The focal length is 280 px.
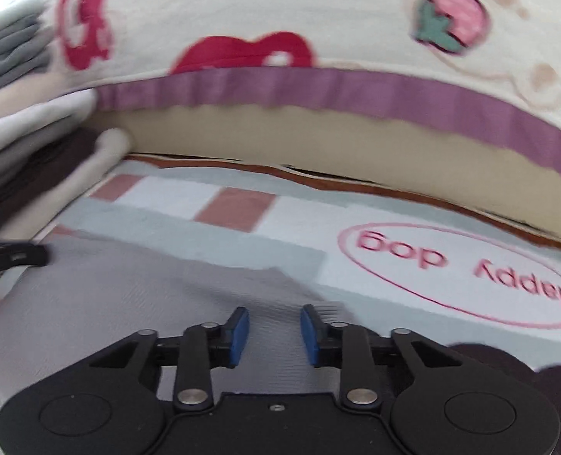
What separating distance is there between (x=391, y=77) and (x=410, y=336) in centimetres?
23.8

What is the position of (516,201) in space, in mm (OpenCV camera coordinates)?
(262, -36, 241)

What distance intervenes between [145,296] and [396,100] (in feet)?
0.90

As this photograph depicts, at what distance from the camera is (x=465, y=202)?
0.27m

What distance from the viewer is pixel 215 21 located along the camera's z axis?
25.3 centimetres

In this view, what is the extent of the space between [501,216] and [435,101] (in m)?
0.15

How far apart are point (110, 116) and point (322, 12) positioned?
370 millimetres

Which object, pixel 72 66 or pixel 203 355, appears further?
pixel 72 66

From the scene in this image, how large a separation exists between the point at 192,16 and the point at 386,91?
230mm

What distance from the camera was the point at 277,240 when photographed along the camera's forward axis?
0.25 meters

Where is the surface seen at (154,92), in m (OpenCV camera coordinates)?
(-0.170, -0.189, 0.338)

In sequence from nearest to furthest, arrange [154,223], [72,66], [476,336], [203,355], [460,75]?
[203,355]
[476,336]
[460,75]
[154,223]
[72,66]

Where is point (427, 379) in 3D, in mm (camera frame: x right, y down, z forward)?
(36, 36, 56)

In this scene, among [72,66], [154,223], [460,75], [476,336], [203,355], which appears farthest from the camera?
[72,66]

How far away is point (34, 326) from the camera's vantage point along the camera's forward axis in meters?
0.16

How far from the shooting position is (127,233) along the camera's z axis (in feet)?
0.92

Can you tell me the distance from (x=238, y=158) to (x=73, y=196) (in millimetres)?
247

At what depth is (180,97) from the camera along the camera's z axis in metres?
0.33

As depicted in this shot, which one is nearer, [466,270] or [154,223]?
[466,270]

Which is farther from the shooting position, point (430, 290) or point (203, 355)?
point (430, 290)

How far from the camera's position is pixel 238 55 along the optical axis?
27.3 centimetres

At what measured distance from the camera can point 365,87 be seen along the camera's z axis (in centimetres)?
24.8

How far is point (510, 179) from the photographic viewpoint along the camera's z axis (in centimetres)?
23.3
